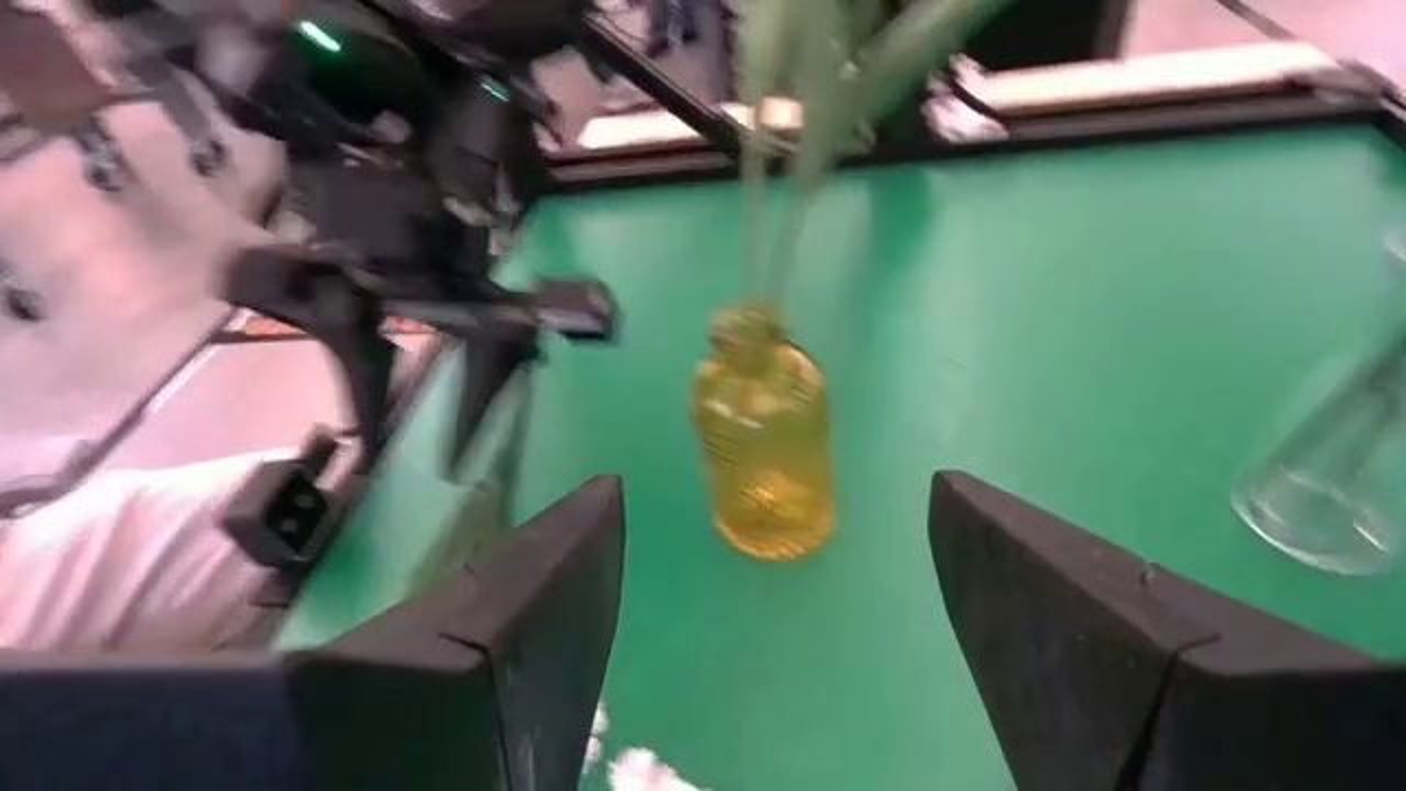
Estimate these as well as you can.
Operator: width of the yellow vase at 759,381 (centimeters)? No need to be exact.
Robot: About 6 cm.
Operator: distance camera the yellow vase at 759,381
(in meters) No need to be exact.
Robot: About 0.31 m.
